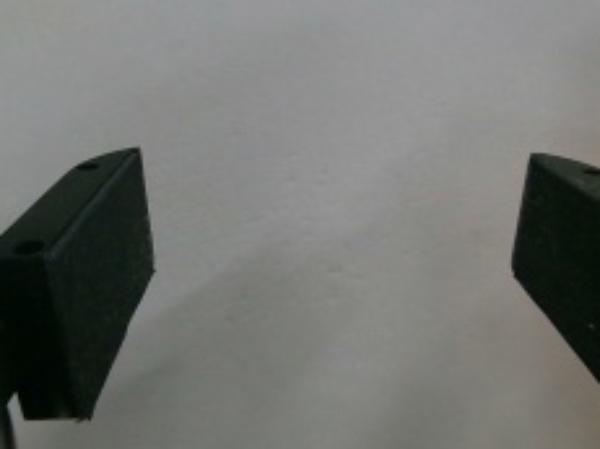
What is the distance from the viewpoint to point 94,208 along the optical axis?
0.08 m

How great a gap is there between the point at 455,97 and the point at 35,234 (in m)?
0.13

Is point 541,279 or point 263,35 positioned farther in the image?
point 263,35

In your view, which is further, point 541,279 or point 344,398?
point 344,398

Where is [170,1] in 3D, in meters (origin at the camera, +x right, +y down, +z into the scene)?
(-0.040, -0.069, 0.172)

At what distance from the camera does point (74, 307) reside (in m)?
0.08

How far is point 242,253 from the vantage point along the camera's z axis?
139 mm

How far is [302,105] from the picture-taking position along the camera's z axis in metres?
0.16

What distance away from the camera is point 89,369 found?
79 millimetres

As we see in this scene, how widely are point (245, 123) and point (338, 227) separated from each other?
4.0 centimetres

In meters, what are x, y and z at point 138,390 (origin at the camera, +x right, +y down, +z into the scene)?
(-0.035, 0.036, 0.124)

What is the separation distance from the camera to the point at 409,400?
0.416ft

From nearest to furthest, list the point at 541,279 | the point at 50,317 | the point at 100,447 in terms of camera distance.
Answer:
the point at 50,317 → the point at 541,279 → the point at 100,447

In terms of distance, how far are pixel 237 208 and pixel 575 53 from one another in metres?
0.12

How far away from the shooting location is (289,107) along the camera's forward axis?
0.518 ft

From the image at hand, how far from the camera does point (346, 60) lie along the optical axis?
0.545 ft

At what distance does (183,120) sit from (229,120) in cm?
1.3

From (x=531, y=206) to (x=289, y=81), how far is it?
0.08 meters

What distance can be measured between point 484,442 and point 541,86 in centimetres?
10.3

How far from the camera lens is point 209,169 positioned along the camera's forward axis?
0.15 m

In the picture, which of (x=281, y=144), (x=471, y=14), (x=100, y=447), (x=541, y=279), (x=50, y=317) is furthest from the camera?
(x=471, y=14)

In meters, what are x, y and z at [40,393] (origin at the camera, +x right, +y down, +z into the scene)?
(-0.035, 0.023, 0.076)

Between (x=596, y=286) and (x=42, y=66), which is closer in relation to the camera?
(x=596, y=286)
